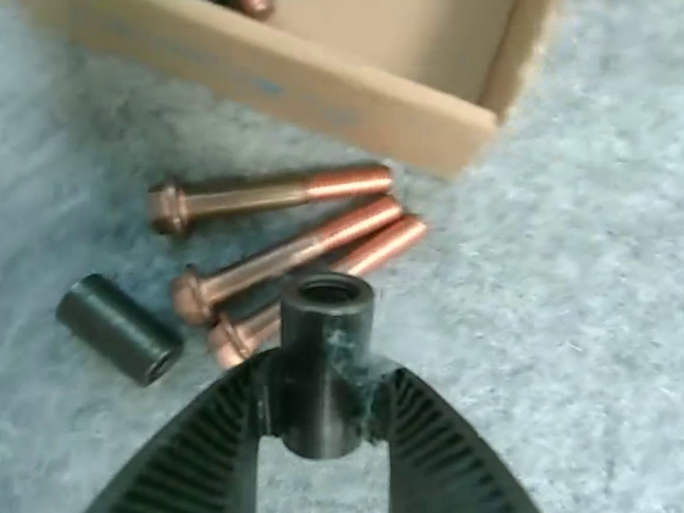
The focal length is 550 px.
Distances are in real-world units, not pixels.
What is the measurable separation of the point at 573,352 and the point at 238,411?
11.6cm

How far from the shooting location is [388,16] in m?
0.18

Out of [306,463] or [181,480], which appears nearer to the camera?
[181,480]

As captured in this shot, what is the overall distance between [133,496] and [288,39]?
0.10m

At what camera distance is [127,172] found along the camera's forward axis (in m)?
0.18

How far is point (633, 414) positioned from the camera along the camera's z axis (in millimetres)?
171

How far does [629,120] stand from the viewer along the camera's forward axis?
179 mm

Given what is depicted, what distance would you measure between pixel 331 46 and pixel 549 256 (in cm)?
9.8

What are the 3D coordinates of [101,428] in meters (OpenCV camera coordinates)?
(-0.074, 0.053, 0.173)

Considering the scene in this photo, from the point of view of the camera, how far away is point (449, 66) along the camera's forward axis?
7.03 inches

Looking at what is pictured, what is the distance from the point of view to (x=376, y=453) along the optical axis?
0.17 metres

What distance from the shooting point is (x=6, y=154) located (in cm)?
18.1

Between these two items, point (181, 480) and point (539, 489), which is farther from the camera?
point (539, 489)

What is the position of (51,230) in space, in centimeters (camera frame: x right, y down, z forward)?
(-9.2, -0.8, 17.9)

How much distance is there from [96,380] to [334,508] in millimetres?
84

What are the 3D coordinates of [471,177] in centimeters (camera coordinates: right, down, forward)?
(4.2, -2.6, 17.9)

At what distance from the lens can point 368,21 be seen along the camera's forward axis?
181 mm

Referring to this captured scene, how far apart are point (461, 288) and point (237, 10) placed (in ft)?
0.37

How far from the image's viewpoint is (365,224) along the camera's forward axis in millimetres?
173
